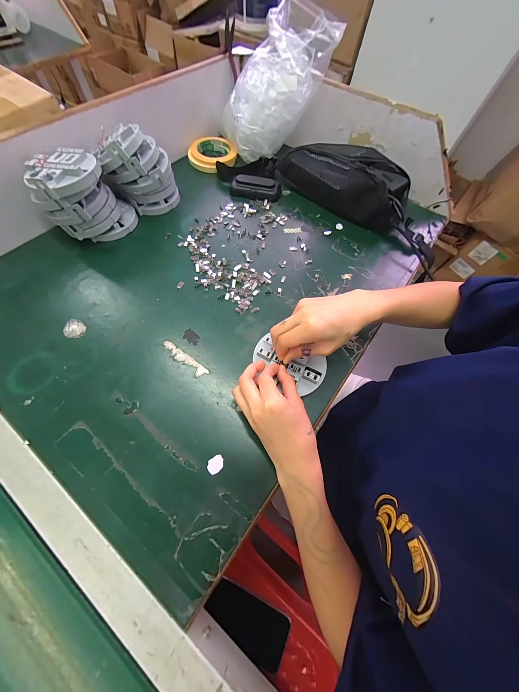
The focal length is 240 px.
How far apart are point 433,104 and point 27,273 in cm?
185.4

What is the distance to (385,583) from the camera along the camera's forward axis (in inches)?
8.60

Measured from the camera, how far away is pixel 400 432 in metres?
0.243

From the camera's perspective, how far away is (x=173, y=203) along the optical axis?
47.9cm

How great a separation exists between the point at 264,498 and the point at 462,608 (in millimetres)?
177

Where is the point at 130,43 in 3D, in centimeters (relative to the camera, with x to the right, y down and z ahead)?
(-85.6, -201.0, 153.3)

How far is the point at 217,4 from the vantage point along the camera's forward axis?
4.094 ft

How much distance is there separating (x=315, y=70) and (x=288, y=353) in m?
0.600

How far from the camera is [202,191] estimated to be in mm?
518

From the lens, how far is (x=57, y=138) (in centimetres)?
36.4

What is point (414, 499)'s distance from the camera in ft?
0.655

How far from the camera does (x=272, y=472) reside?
11.44 inches

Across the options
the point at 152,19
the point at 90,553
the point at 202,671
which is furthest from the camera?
the point at 152,19

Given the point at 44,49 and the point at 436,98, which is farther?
the point at 436,98

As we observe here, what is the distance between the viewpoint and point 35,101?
1.523 ft

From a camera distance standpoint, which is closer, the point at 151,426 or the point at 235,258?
the point at 151,426

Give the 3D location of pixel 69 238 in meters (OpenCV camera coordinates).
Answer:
(-0.344, -0.195, 0.425)

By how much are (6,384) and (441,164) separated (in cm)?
81.4

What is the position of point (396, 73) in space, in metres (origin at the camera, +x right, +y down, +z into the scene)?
(0.603, -1.205, 1.041)

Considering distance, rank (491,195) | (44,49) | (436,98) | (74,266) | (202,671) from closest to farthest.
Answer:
1. (202,671)
2. (74,266)
3. (44,49)
4. (491,195)
5. (436,98)

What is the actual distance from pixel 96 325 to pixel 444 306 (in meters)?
0.511

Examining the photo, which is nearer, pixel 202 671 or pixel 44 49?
pixel 202 671

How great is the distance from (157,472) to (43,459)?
5.33 inches
